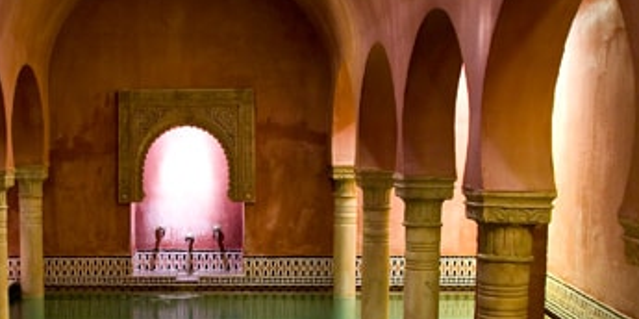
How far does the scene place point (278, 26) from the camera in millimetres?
12901

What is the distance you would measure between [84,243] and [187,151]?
10.2 feet

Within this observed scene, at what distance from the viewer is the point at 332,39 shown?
11855mm

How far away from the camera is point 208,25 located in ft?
41.8

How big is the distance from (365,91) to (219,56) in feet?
12.9

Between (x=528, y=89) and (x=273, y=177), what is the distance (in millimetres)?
8036

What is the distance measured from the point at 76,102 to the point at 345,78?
4430 millimetres

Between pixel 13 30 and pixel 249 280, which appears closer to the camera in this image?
pixel 13 30

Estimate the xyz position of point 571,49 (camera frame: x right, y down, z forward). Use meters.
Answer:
(3.16, -1.41, 10.63)

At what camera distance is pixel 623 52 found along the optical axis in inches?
350

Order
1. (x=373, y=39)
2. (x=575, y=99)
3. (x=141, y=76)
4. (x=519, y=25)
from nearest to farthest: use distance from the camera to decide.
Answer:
1. (x=519, y=25)
2. (x=373, y=39)
3. (x=575, y=99)
4. (x=141, y=76)

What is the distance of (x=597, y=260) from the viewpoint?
9.99 meters

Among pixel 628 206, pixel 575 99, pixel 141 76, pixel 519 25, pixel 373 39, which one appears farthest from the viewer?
pixel 141 76

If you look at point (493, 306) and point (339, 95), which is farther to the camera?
point (339, 95)

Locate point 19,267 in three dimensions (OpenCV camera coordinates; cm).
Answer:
(-499, 182, 1244)

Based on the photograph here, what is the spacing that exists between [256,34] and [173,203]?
13.5ft

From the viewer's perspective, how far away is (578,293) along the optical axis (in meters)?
10.5

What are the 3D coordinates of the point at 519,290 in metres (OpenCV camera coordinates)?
(1.29, 0.86, 5.43)

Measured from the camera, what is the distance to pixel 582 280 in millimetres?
10479

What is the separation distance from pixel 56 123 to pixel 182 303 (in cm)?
366

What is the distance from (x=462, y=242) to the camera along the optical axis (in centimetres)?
1315

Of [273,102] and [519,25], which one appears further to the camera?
[273,102]

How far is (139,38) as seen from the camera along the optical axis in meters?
12.6
